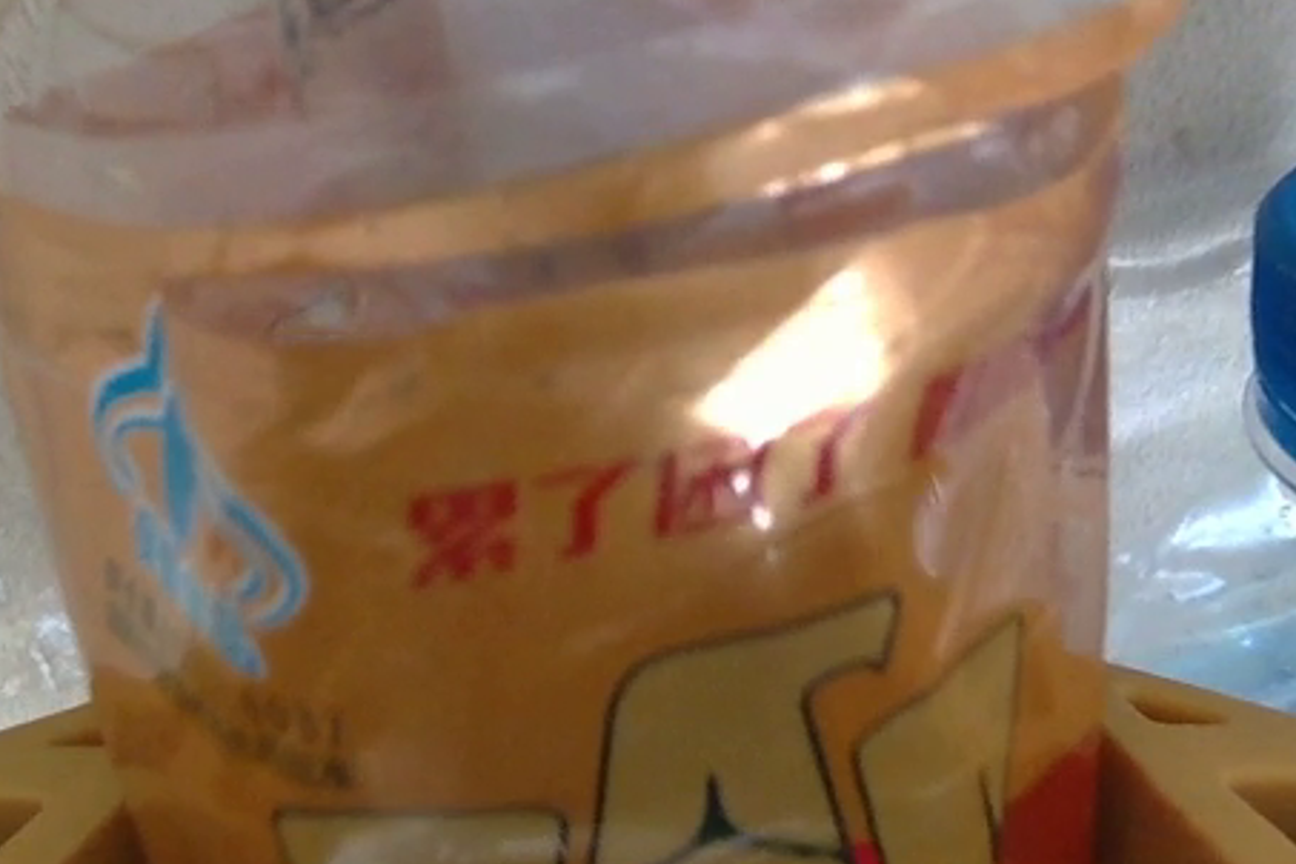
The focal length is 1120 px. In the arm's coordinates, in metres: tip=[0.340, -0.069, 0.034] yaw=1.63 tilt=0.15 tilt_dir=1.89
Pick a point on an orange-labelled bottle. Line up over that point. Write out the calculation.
Orange-labelled bottle: pixel (570, 487)
Where the gripper would land: (596, 573)
Error right in the image ≈ -0.007 m
Error up in the image ≈ 0.043 m
Image right, in the arm's axes = (cos(yaw), sin(yaw)) = (cos(1.63), sin(1.63)) = (-0.059, 0.998)
Image up, in the arm's axes = (-sin(yaw), cos(yaw)) = (-0.998, -0.059)
Move = error right × image right + error up × image up = -0.007 × (-0.059, 0.998) + 0.043 × (-0.998, -0.059) = (-0.043, -0.010) m
New position = tip + move = (0.340, -0.069) + (-0.043, -0.010) = (0.297, -0.079) m
Length of the move = √((-0.043)² + (-0.010)²) = 0.044 m
Lined up before the move (within 0.02 m)? 0.044 ≥ 0.02, so no
